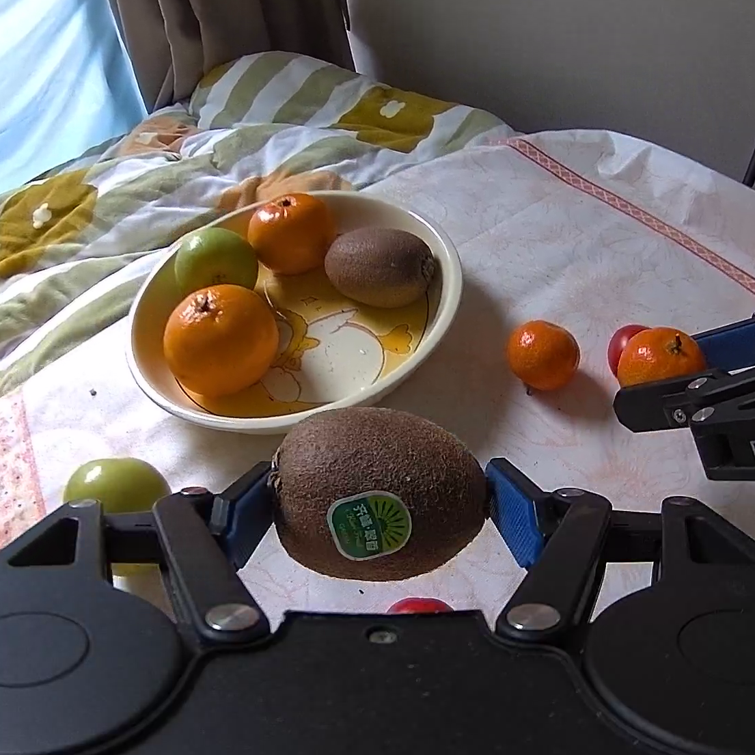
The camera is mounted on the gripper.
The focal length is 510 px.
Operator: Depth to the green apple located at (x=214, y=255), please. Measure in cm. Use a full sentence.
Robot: The green apple located at (x=214, y=255) is at a depth of 28.9 centimetres.
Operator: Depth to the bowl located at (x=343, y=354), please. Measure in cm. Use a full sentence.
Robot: The bowl located at (x=343, y=354) is at a depth of 28.4 centimetres.
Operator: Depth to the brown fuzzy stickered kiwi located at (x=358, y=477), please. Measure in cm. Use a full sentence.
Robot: The brown fuzzy stickered kiwi located at (x=358, y=477) is at a depth of 12.2 centimetres.
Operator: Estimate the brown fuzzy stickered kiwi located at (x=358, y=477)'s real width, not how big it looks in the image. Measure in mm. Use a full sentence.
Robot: The breadth of the brown fuzzy stickered kiwi located at (x=358, y=477) is about 55 millimetres.
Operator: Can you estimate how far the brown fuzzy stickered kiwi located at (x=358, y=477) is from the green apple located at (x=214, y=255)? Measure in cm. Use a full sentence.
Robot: The direct distance between the green apple located at (x=214, y=255) and the brown fuzzy stickered kiwi located at (x=358, y=477) works out to 21.2 centimetres.
